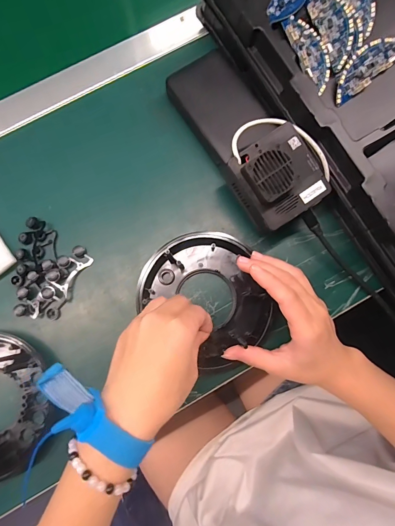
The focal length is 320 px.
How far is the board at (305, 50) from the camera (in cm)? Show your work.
Edge pixels: (291, 15), (324, 91)
Actual size ≈ 8.4 cm
Size in pixels = √((324 - 291)² + (91 - 15)²) = 83 px
Distance = focal length × actual size / size in pixels = 320 × 8.4 / 83 = 32.4 cm
